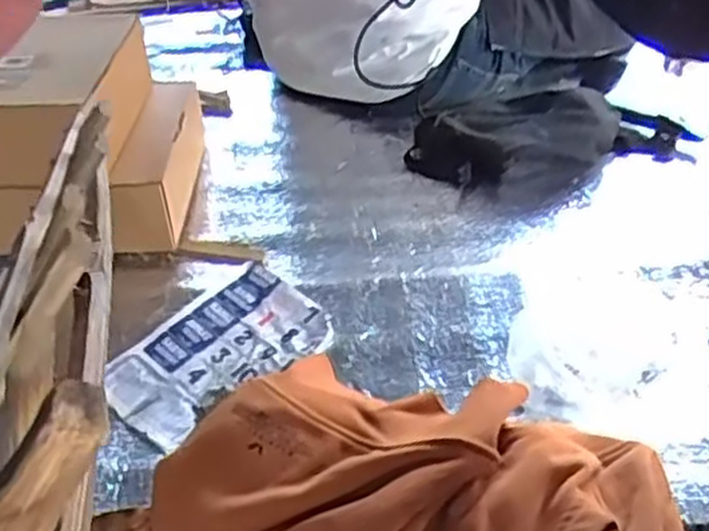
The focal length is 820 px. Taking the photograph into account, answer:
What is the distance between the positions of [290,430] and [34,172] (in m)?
0.516

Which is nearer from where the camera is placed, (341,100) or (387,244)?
(387,244)

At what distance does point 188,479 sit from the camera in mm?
558

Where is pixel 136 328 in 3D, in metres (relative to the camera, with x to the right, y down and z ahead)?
(-0.240, 0.070, 0.892)

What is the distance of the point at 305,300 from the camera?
0.919m

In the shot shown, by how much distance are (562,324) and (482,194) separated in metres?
0.252

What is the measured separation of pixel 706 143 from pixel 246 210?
61.1 cm

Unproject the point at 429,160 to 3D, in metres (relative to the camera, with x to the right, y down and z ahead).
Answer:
(0.102, -0.144, 1.125)

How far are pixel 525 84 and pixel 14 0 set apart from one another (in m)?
1.146

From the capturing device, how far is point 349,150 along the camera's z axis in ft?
3.787

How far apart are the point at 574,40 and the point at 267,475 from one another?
0.930 meters

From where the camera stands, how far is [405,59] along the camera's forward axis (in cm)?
113.5

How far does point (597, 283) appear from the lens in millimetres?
926

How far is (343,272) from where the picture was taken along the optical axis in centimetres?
97.1

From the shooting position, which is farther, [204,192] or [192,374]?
[204,192]

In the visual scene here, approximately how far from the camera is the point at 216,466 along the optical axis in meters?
0.558

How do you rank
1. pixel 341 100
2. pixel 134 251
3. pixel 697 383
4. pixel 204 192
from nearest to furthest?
1. pixel 697 383
2. pixel 134 251
3. pixel 204 192
4. pixel 341 100

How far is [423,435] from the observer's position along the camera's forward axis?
531mm

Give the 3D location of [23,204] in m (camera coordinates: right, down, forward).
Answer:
(-0.387, -0.071, 0.942)

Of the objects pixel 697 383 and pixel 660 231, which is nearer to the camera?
pixel 697 383

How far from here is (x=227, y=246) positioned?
1025mm

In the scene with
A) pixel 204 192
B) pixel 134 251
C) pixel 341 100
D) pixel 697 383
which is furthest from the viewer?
pixel 341 100

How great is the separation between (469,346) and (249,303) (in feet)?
0.831
